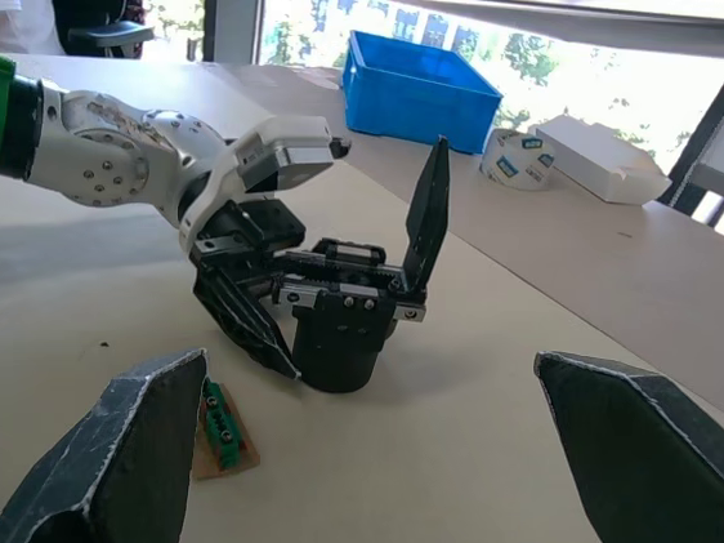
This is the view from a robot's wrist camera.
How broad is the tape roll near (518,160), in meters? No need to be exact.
The width across the tape roll near (518,160) works out to 0.08 m.
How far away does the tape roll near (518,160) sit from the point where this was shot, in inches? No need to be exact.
The tape roll near (518,160) appears at a camera distance of 23 in.
